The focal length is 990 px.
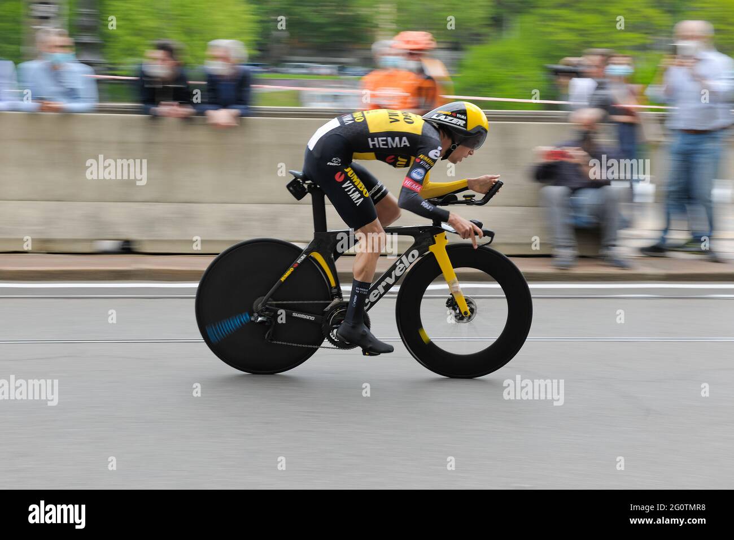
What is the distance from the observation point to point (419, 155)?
5.35m

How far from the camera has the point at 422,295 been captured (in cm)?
569

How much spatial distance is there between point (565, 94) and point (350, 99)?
5.49 m

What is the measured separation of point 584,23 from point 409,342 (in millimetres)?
61648

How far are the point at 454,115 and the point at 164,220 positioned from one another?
4.44 meters

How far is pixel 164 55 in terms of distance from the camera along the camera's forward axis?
30.3ft

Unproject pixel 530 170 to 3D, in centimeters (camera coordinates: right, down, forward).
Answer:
(156, -94, 945)

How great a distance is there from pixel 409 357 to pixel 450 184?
4.18ft

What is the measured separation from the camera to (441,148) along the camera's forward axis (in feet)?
18.0

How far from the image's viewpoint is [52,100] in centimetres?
930

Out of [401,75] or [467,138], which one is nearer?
[467,138]

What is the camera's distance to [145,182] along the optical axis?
9180mm

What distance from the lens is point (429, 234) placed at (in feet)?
18.4

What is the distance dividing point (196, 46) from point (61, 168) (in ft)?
174

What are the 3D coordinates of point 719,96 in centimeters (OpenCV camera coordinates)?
(335, -165, 943)

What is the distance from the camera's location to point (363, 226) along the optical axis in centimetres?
551

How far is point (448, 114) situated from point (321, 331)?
4.67 feet

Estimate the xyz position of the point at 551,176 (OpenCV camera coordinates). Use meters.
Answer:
(1.71, -0.87, 9.19)

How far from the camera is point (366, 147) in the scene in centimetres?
544

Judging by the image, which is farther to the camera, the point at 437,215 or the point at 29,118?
the point at 29,118

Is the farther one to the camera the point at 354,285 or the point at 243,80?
the point at 243,80
